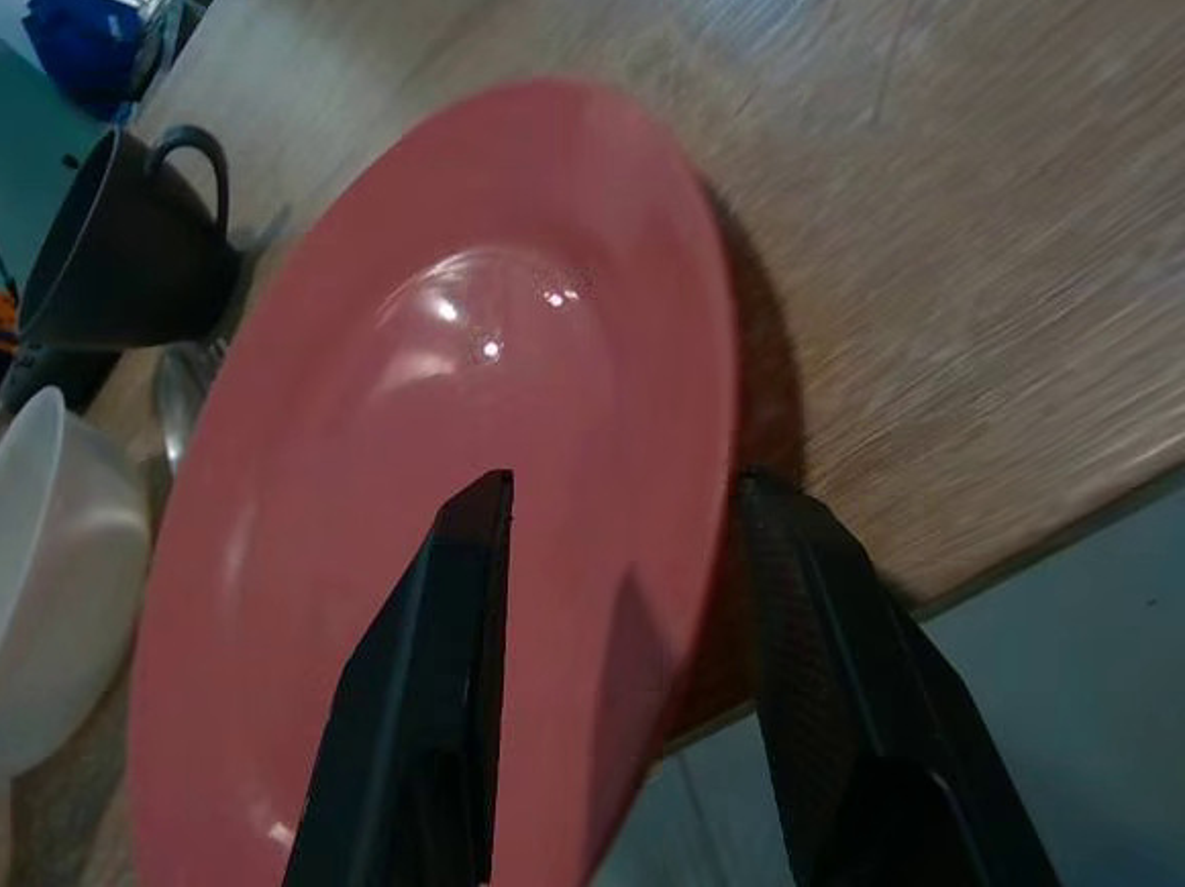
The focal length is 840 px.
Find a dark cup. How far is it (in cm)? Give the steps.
Location: (135, 266)
Edges: (129, 135), (129, 347)
Apparent size = 347 − 135 = 212 px
Real size ≈ 8.4 cm
Depth = focal length × real size / apparent size = 840 × 8.4 / 212 = 33.3 cm
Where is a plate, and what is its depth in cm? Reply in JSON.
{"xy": [506, 300], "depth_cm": 19.5}
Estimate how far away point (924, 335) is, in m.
0.12
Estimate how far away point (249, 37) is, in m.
0.50
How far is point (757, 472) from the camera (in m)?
0.11
